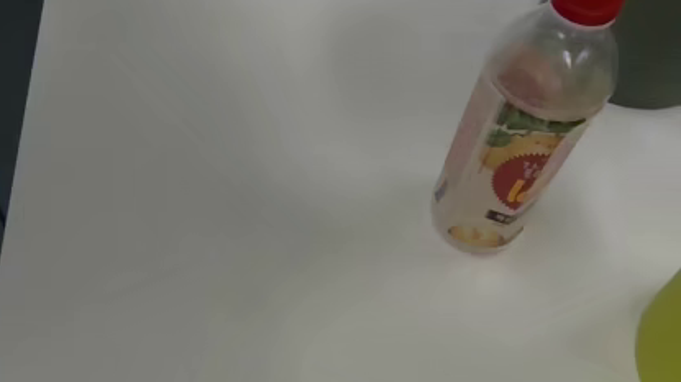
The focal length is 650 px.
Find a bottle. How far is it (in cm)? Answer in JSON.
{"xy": [542, 82], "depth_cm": 32.3}
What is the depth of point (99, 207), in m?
0.460
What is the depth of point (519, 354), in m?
0.420
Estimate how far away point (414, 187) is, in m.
0.483
